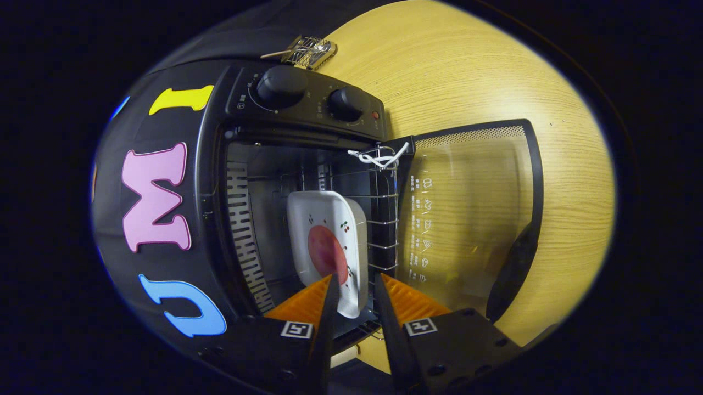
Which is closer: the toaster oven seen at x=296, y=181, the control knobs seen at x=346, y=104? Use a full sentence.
Depth-wise, of the toaster oven seen at x=296, y=181 and the control knobs seen at x=346, y=104, the nearer is the control knobs.
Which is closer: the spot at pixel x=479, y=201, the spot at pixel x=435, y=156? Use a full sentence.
Depth-wise, of the spot at pixel x=479, y=201 and the spot at pixel x=435, y=156, the nearer is the spot at pixel x=479, y=201.
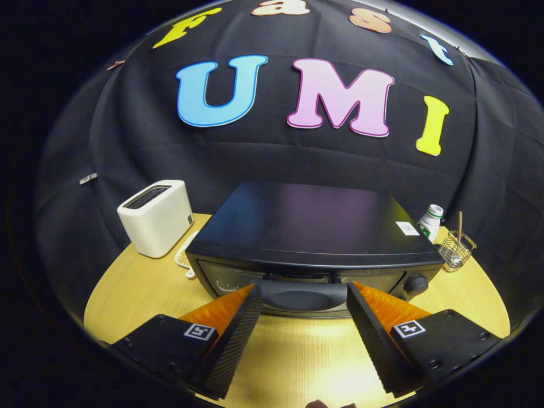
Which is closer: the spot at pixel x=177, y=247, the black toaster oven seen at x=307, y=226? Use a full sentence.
Depth-wise, of the spot at pixel x=177, y=247 and the black toaster oven seen at x=307, y=226, the nearer is the black toaster oven seen at x=307, y=226.
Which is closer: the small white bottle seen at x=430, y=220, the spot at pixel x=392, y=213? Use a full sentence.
Depth-wise, of the small white bottle seen at x=430, y=220 and the spot at pixel x=392, y=213, the nearer is the spot at pixel x=392, y=213.
